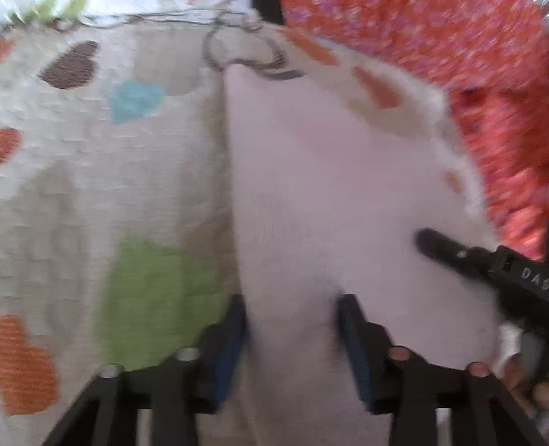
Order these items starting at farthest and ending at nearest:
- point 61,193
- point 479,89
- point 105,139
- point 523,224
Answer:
point 479,89 > point 523,224 > point 105,139 > point 61,193

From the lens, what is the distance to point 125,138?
0.178 m

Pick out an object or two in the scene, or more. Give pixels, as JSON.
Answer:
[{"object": "heart-patterned blanket", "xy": [53, 199]}]

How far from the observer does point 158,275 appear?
148 millimetres

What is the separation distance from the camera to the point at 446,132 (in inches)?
15.61

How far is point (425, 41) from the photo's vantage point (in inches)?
14.96

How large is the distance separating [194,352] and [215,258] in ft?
0.283

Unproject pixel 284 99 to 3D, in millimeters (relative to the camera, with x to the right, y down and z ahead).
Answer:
(8, -105, 216)

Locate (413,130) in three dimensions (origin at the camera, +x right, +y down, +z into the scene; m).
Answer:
(0.195, -0.133, 0.336)

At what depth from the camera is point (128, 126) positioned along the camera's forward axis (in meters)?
0.183

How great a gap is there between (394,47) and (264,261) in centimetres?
49.7

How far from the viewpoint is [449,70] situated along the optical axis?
0.431 meters

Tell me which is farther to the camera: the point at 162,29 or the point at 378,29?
the point at 378,29

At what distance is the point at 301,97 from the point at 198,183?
12.6 cm

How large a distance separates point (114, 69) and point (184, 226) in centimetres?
18.1

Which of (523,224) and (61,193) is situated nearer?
(61,193)

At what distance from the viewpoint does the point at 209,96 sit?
22.0 centimetres

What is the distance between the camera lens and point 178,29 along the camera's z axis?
24.6 centimetres
